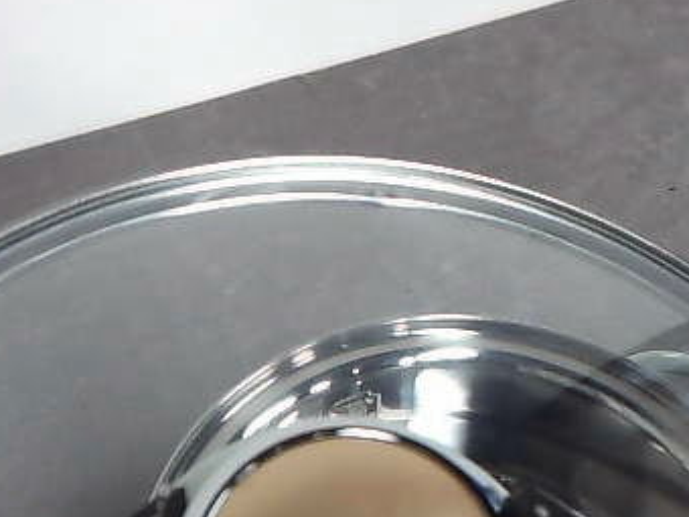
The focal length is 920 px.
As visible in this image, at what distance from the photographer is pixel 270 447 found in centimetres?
11.4

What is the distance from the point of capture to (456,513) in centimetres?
10.8

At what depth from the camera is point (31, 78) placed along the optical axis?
725 millimetres

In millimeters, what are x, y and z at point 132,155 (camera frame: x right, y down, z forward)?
(-173, -84, 764)

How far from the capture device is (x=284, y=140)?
0.774 metres

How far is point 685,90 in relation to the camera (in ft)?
2.683

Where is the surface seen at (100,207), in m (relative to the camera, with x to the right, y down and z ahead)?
(-0.057, -0.012, 0.215)

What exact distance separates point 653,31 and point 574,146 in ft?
0.714

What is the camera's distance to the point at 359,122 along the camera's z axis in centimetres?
79.1

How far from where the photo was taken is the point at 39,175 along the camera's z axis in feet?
2.441

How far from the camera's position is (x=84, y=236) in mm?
214

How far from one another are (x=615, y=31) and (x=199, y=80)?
40.2 centimetres

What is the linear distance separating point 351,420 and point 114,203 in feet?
0.395

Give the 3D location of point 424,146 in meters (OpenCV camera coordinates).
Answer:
(0.065, -0.091, 0.761)

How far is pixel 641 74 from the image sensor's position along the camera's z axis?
2.760 ft
